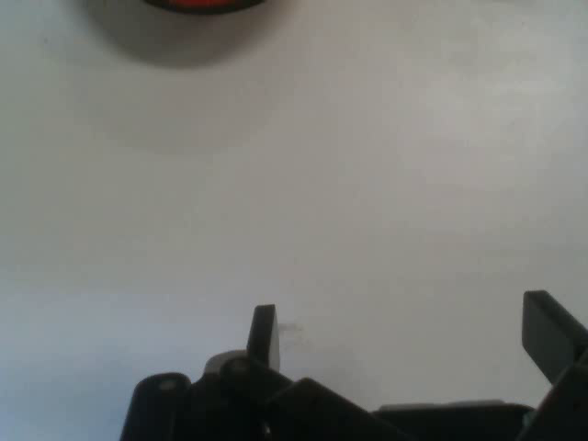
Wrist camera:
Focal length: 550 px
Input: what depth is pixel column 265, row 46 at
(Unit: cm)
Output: 35.3 centimeters
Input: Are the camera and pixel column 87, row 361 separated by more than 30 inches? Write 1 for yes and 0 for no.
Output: 0
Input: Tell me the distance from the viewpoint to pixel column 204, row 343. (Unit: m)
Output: 0.358 meters
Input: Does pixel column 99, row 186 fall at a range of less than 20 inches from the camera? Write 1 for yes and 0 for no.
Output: 1
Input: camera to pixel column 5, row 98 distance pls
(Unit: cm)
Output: 35.1 centimeters
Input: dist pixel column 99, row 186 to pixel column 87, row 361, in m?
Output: 0.112 meters
